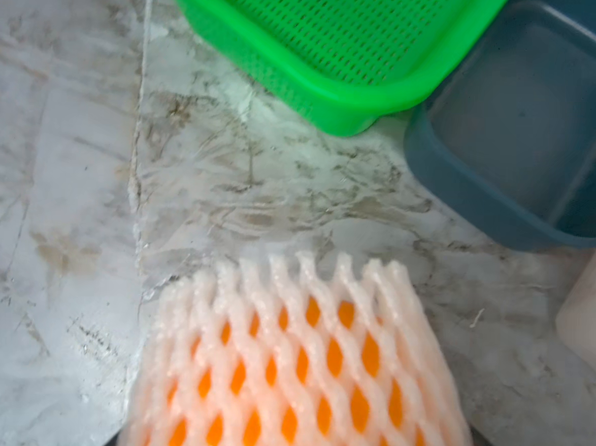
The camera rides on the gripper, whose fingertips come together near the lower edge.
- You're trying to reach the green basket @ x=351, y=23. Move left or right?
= right
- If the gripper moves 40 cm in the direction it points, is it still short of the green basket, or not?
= No
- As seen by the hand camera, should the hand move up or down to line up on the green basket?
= up
